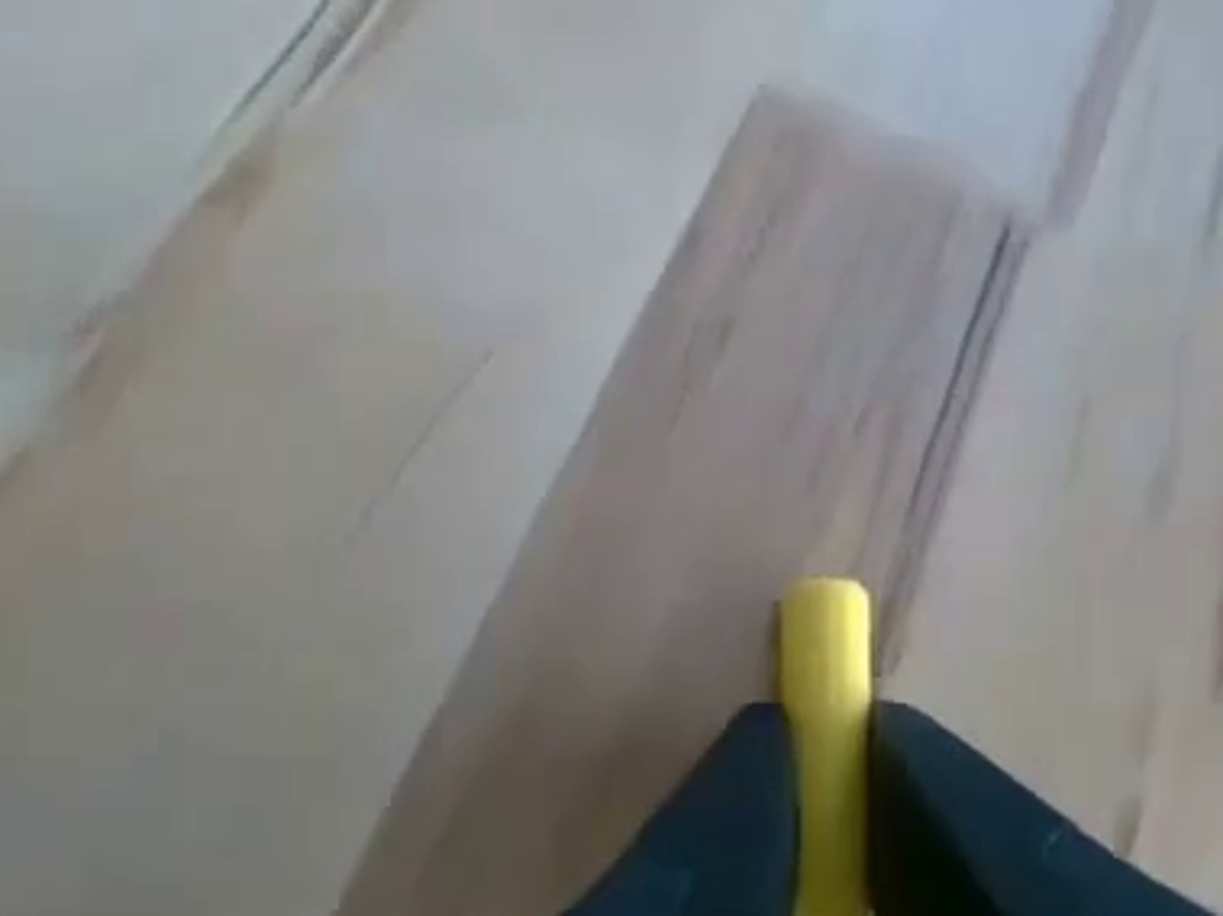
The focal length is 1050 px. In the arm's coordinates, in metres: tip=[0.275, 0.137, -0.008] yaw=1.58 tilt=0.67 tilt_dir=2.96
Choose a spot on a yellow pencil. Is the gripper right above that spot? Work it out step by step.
Yellow pencil: at (824, 672)
Going straight down, the gripper lands at: (808, 748)
Error right in the image ≈ -0.002 m
Error up in the image ≈ 0.006 m
Image right, in the arm's axes = (cos(yaw), sin(yaw)) = (cos(1.58), sin(1.58)) = (-0.009, 1.000)
Image up, in the arm's axes = (-sin(yaw), cos(yaw)) = (-1.000, -0.009)
Move = error right × image right + error up × image up = -0.002 × (-0.009, 1.000) + 0.006 × (-1.000, -0.009) = (-0.006, -0.002) m
Goal = tip + move = (0.275, 0.137) + (-0.006, -0.002) = (0.269, 0.135) m
Length of the move = √((-0.006)² + (-0.002)²) = 0.006 m
Lined up (within 0.02 m)? 0.006 < 0.02, so yes
